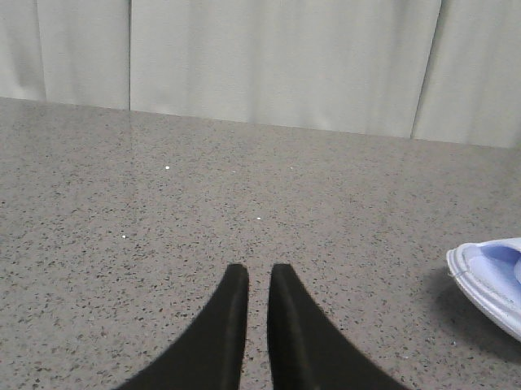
Question: Must the end effector translate rightward to align with the slipper at (485, 268)? Reply YES or NO.
Answer: YES

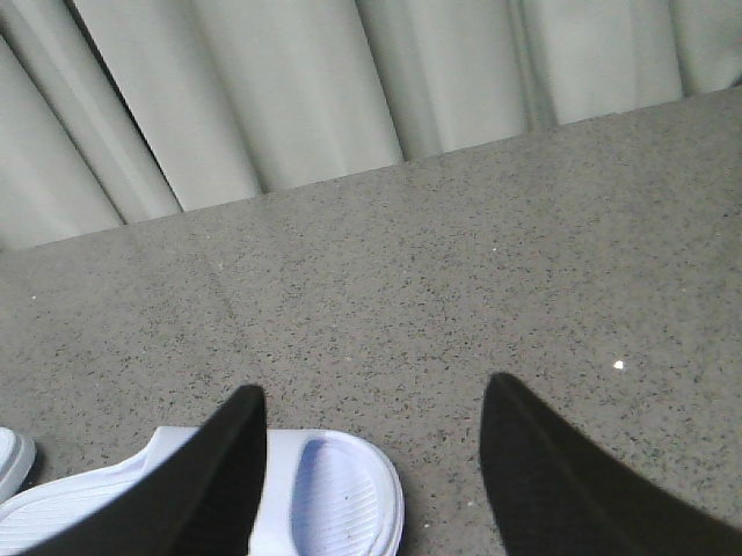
Question: Must the end effector translate rightward to align with the slipper at (16, 448)? Reply YES or NO.
Answer: NO

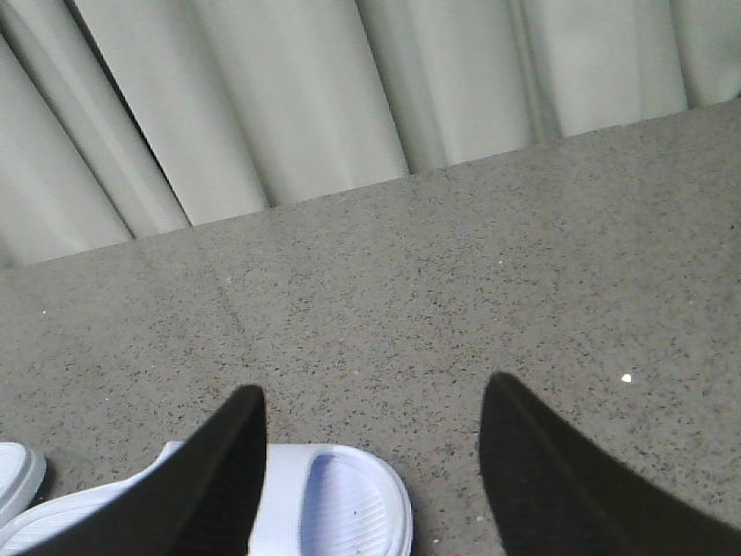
Question: Must the end effector translate rightward to align with the slipper at (21, 463)? Reply YES or NO.
Answer: NO

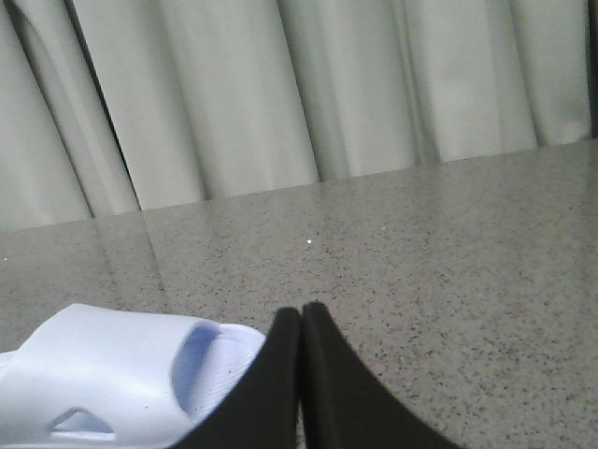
Question: Must the end effector translate rightward to align with the slipper at (103, 378)? Reply YES or NO.
Answer: NO

